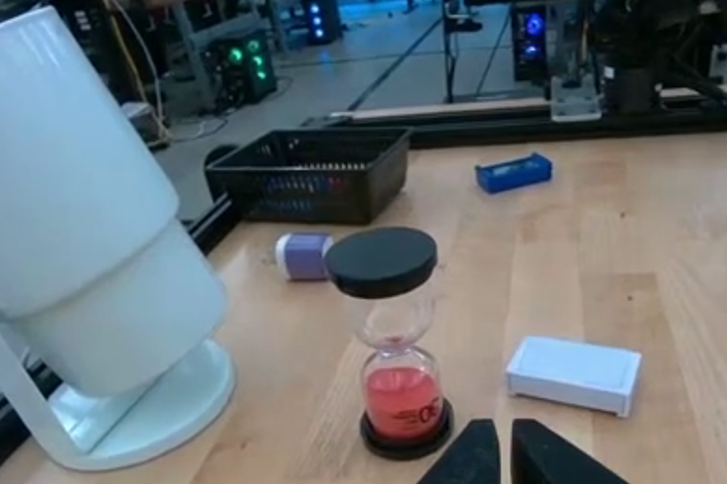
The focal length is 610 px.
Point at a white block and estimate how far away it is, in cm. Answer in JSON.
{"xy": [574, 372], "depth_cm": 29.4}
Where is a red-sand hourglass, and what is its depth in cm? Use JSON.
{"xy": [399, 395], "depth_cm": 27.3}
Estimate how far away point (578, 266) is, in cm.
41.2
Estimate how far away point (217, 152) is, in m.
0.584
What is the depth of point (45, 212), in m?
0.232
